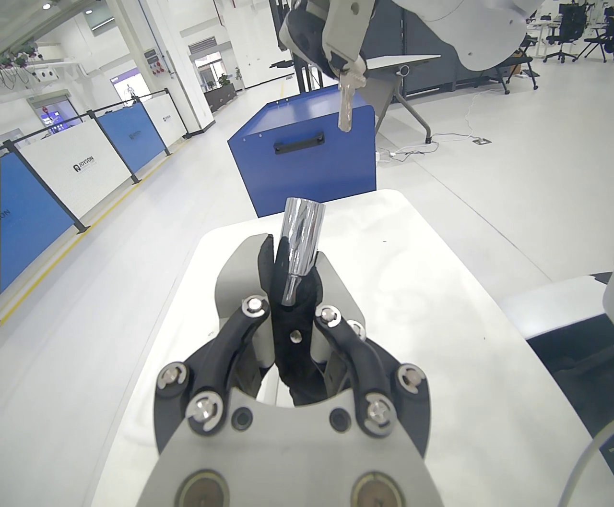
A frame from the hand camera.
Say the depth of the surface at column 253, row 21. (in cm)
Roughly 519.9 centimeters from the viewpoint.

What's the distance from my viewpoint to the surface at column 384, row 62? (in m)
2.034 meters.

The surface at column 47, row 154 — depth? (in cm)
Estimated at 245.0 centimeters.

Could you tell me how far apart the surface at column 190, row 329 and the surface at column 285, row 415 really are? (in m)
Close to 0.411 meters.

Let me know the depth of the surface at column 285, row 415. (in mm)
59 millimeters, roughly.

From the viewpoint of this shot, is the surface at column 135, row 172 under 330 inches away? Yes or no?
yes

